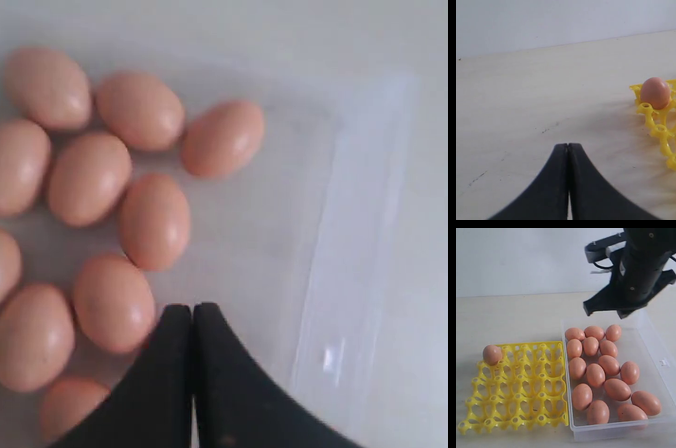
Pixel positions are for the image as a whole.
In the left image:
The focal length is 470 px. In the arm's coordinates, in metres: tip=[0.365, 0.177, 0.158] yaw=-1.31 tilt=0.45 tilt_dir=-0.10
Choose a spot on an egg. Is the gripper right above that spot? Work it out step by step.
Egg: at (113, 303)
Going straight down, the gripper lands at: (142, 286)
Offset right in the image ≈ -0.014 m
Offset up in the image ≈ -0.008 m
Image right, in the arm's axes = (cos(yaw), sin(yaw)) = (cos(-1.31), sin(-1.31)) = (0.258, -0.966)
Image up, in the arm's axes = (-sin(yaw), cos(yaw)) = (0.966, 0.258)
Move = offset right × image right + offset up × image up = -0.014 × (0.258, -0.966) + (-0.008) × (0.966, 0.258) = (-0.011, 0.011) m
New position = tip + move = (0.365, 0.177) + (-0.011, 0.011) = (0.354, 0.188) m
Distance to move = √((-0.011)² + 0.011²) = 0.016 m
Lined up (within 0.02 m)? 0.016 < 0.02, so yes
